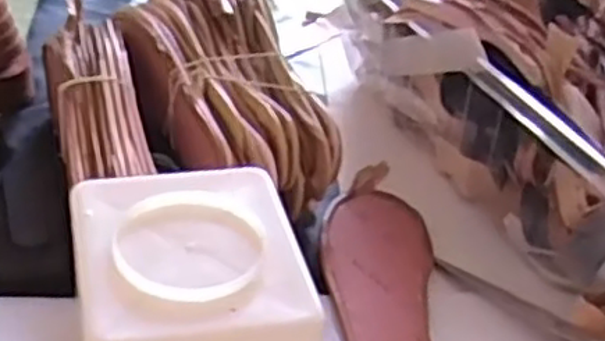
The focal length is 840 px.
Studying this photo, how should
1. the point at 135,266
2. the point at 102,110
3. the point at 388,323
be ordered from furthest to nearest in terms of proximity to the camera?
the point at 102,110, the point at 388,323, the point at 135,266

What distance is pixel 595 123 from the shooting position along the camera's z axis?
0.548 metres

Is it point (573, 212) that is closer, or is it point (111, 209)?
point (111, 209)

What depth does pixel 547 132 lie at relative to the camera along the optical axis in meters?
0.493

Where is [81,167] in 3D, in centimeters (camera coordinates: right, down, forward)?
(-13.5, -0.2, 50.3)

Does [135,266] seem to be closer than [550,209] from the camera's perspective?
Yes

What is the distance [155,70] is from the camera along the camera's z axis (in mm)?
593

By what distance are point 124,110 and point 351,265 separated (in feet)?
0.586

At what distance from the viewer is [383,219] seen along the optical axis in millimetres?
575

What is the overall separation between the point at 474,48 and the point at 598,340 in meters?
0.194

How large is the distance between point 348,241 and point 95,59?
0.698ft

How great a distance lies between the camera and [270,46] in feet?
2.024

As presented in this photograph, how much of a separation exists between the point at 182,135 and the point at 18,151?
0.417ft

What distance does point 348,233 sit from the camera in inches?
22.00

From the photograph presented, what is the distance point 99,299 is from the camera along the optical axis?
331mm

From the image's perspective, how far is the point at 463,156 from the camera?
0.607 metres

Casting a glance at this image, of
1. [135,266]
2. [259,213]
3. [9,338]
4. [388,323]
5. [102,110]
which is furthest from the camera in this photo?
[102,110]

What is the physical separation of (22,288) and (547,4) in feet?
1.419

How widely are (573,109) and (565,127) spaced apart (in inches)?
2.31

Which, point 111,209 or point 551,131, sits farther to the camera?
point 551,131

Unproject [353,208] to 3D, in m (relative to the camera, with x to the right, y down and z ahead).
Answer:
(0.035, 0.026, 0.581)

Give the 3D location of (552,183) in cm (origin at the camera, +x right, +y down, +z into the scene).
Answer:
(15.0, 0.8, 52.2)

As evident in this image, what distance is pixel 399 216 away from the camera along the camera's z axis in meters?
0.580
